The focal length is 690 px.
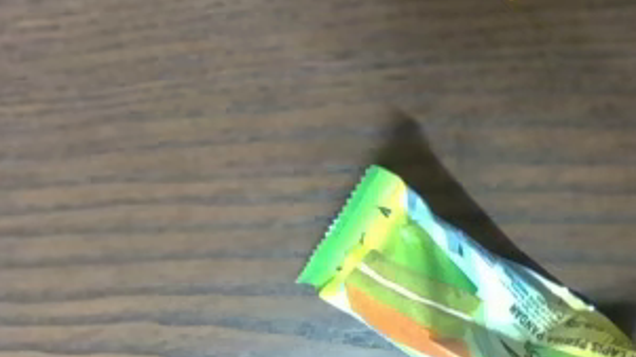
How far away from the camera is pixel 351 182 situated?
240 mm

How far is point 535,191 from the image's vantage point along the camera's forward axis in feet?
0.738

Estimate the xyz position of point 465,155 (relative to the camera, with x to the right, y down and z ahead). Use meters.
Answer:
(0.050, -0.008, 0.231)

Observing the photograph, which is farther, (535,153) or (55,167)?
(55,167)

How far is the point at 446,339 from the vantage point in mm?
203

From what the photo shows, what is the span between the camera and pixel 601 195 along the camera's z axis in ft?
0.721

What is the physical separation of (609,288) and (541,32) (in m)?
0.089

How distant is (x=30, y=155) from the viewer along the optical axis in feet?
0.876

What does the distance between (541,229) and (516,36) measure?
6.5cm

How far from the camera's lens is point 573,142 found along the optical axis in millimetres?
222

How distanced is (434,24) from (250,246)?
9.9 centimetres

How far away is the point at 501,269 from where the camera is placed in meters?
0.213

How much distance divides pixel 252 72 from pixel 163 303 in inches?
3.44

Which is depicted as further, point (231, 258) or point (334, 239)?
point (231, 258)

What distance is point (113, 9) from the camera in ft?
0.854

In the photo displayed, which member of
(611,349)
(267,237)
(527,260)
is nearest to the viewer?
(611,349)

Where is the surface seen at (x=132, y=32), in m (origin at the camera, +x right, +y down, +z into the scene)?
(-0.063, -0.049, 0.259)

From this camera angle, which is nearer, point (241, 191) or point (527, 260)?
point (527, 260)

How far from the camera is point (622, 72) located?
0.719 feet

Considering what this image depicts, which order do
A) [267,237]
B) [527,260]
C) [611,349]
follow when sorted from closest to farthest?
1. [611,349]
2. [527,260]
3. [267,237]

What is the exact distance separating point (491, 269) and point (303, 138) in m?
0.079

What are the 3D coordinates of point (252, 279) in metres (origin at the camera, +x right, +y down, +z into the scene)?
(-0.022, 0.036, 0.247)

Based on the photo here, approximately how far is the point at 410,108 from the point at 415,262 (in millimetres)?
57
